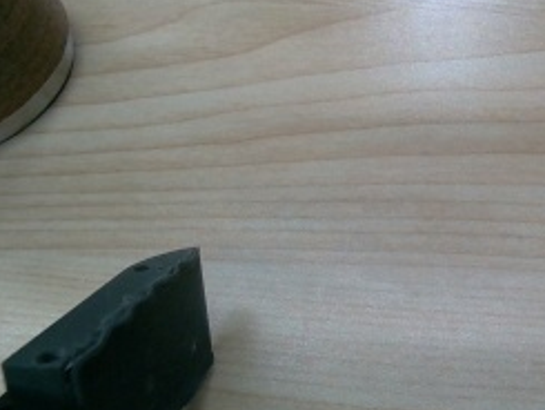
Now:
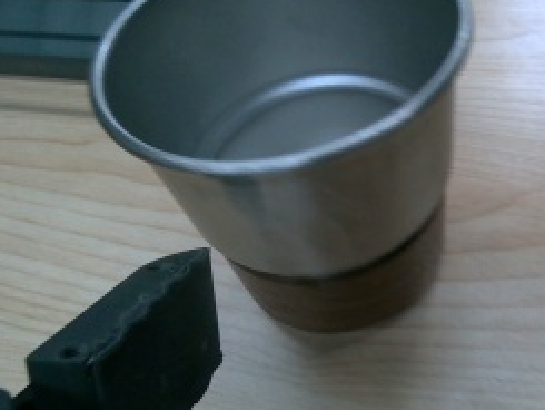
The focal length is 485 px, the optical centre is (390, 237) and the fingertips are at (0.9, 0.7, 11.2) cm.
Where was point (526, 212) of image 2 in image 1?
[192, 27]
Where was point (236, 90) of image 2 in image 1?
out of view
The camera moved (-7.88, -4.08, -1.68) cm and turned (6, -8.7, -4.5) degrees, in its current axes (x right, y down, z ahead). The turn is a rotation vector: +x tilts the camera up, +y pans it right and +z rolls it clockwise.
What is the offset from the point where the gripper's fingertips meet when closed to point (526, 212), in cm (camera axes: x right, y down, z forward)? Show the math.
In image 1: (192, 27)
Lens distortion: small
Corrected for the turn = (192, 27) rotated by (-6, 8.7, 4.5) degrees = (293, 82)
Shift in x = 293 − 526 = -233 px
Pixels from centre = 293 − 390 = -97 px
Depth = (focal length × move right − pixels from centre × move ahead) ÷ shift = (485 × (-7.88) − (-97) × (-1.68)) ÷ (-233) = (-3821.8 − 162.96) ÷ (-233) = -3984.76 ÷ (-233) = 17.1 cm
Right of the camera = (x − centre x) × depth ÷ focal length = (526 − 390) × 17.1 ÷ 485 = 4.8 cm
Down from the camera = (y − centre y) × depth ÷ focal length = (212 − 237) × 17.1 ÷ 485 = -0.9 cm
Offset = (right, down, depth) − fingertips = (4.8, -0.9, 17.1) − (0.9, 0.7, 11.2) = (3.9, -1.6, 5.9) cm
Between the fingers? no
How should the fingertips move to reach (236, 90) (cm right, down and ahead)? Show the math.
In image 1: out of view, so can't triangulate
Depth by eye ≈ 13.7 cm
Right of the camera = (x − centre x) × depth ÷ focal length = (236 − 390) × 13.7 ÷ 485 = -4.4 cm
Down from the camera = (y − centre y) × depth ÷ focal length = (90 − 237) × 13.7 ÷ 485 = -4.2 cm
Offset = (right, down, depth) − fingertips = (-4.4, -4.2, 13.7) − (0.9, 0.7, 11.2) = (-5.3, -4.9, 2.5) cm
Between the fingers? no
